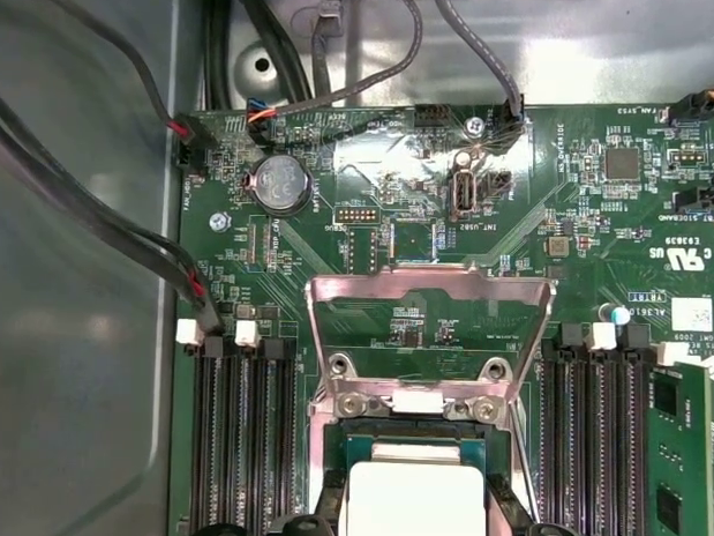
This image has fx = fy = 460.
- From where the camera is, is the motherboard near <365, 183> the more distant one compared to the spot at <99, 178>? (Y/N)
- Y
